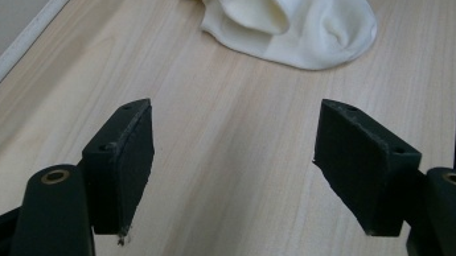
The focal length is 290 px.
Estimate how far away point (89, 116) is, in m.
0.180
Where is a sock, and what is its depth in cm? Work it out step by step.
Position in the image: (299, 15)
Endpoints: (205, 5), (369, 5)
Span in pixels = 369 - 205 = 164 px
Real span ≈ 11.9 cm
Distance = focal length × real span / span in pixels = 290 × 11.9 / 164 = 21.0 cm
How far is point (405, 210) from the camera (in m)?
0.071
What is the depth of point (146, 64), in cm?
19.6
